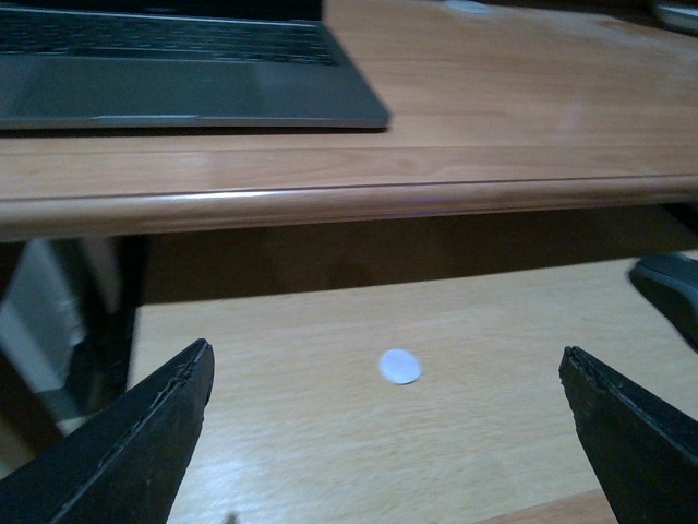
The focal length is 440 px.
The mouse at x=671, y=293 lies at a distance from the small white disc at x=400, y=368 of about twenty-three centimetres.
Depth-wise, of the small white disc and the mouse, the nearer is the small white disc.
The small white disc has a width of three centimetres.
